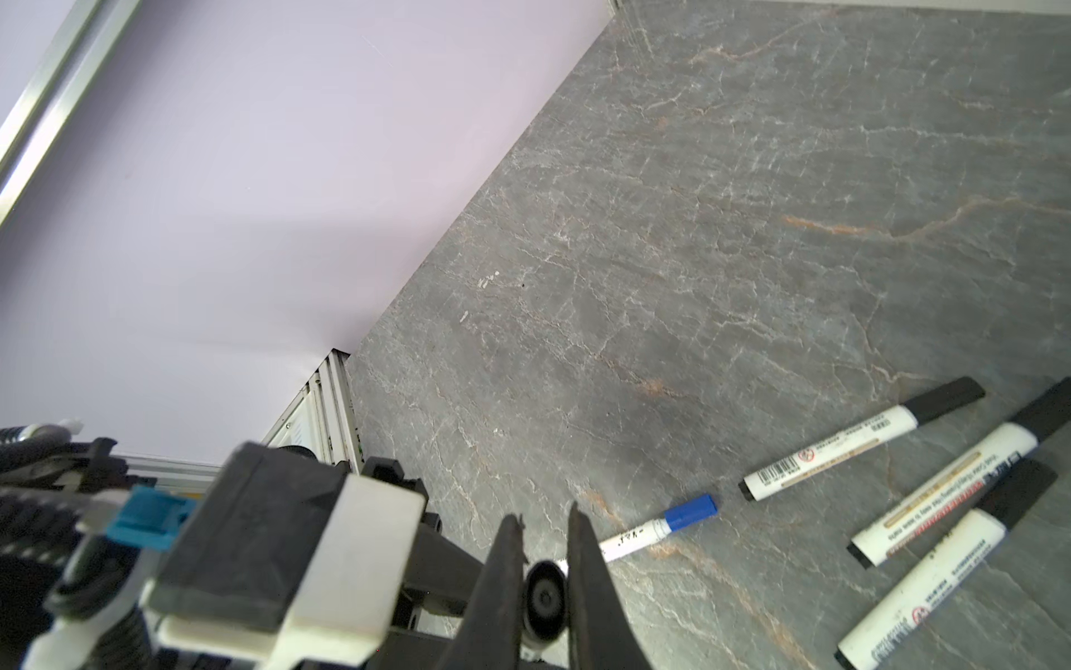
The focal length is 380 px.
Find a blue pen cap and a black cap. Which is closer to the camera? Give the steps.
Blue pen cap: pixel (689, 512), depth ≈ 26.1 cm
Black cap: pixel (961, 392), depth ≈ 21.0 cm
Comparison: 21.0 < 26.1
Answer: black cap
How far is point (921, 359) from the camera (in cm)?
23.1
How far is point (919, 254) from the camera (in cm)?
25.0
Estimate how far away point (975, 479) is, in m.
0.194
